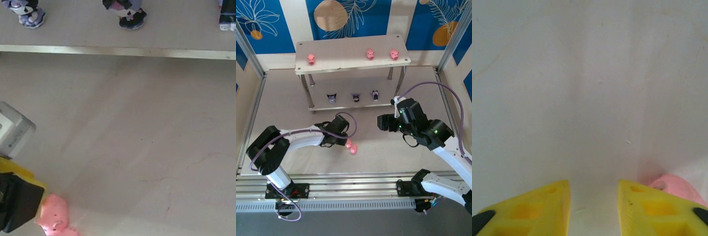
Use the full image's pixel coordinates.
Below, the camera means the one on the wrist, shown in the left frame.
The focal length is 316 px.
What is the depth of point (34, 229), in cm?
38.2
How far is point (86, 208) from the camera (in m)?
0.372
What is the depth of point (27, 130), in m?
0.306
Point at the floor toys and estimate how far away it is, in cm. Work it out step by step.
Position in the image: (54, 213)
Endpoints: (40, 225), (66, 204)
Apparent size = sqrt((66 - 40)^2 + (225 - 204)^2) = 33 px
Physical size: about 3.8 cm
Depth = focal length * physical size / apparent size = 316 * 3.8 / 33 = 36.4 cm
